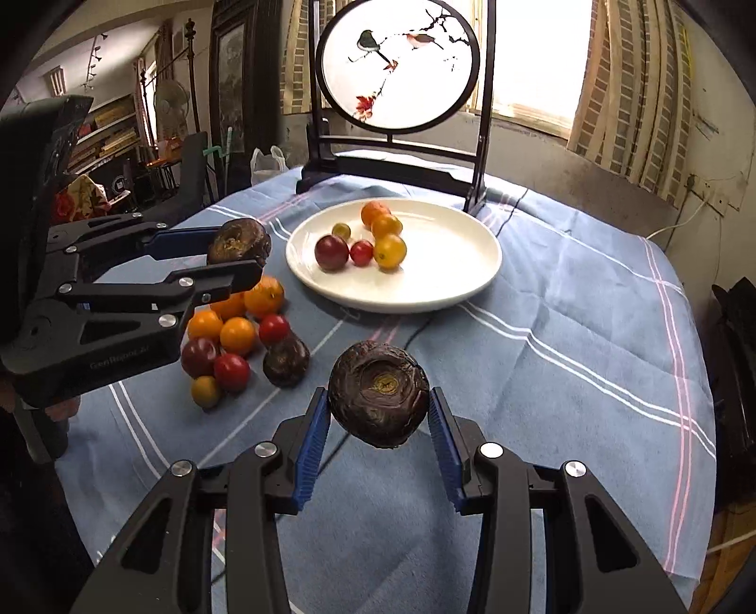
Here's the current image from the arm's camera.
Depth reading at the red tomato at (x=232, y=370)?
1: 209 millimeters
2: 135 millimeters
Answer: 1
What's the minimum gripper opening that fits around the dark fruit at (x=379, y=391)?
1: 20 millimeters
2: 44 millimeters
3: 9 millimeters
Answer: 2
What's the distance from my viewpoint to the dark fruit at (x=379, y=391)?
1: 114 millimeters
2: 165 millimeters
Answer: 1
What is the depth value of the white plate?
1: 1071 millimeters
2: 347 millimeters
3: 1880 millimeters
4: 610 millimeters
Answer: 2
